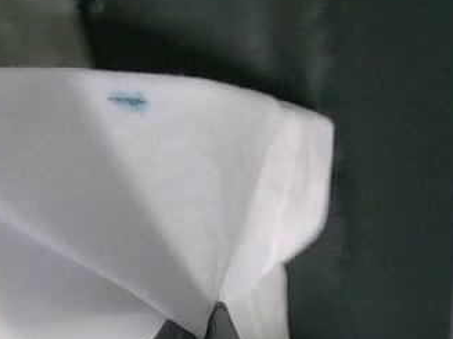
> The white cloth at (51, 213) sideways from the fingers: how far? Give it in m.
left by 0.043 metres
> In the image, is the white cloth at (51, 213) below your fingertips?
no
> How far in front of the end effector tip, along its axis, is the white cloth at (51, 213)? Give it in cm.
2.2 centimetres
